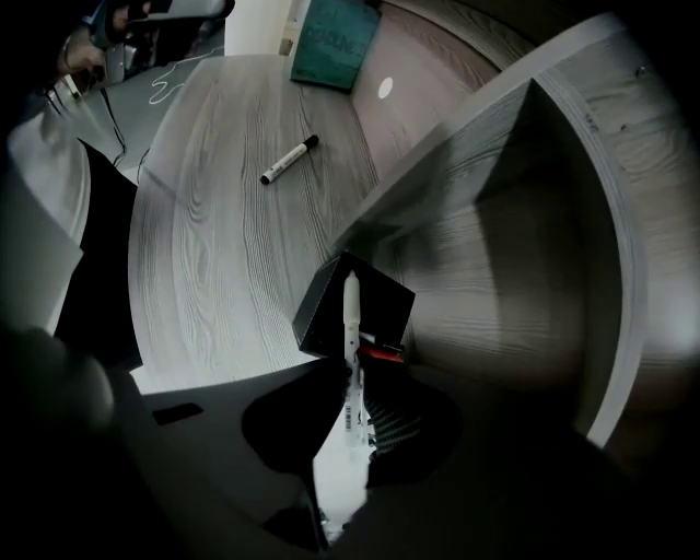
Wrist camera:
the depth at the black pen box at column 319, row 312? approx. 5.0 in
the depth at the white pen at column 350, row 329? approx. 4.4 in
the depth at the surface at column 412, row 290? approx. 11.5 in
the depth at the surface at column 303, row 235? approx. 9.5 in
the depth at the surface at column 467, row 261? approx. 7.5 in
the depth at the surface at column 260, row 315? approx. 8.1 in
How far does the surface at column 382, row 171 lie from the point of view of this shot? approx. 11.7 in
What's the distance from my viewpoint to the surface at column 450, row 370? approx. 9.2 in
